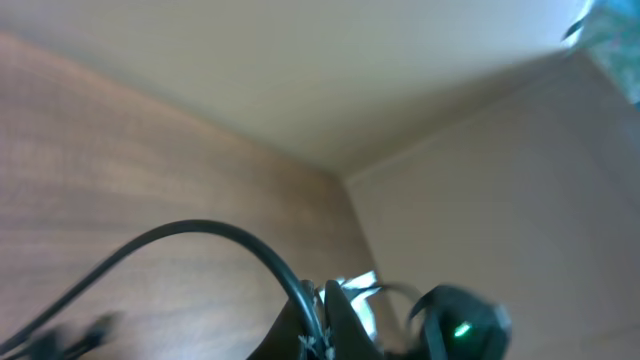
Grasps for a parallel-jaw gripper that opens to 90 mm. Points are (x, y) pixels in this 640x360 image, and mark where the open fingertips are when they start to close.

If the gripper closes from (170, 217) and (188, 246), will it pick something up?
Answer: Yes

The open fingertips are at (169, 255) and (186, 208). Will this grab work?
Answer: Yes

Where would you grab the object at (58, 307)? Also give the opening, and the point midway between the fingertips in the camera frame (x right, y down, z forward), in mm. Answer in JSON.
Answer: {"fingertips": [[173, 207], [174, 254]], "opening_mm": 52, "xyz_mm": [-147, 49, 324]}

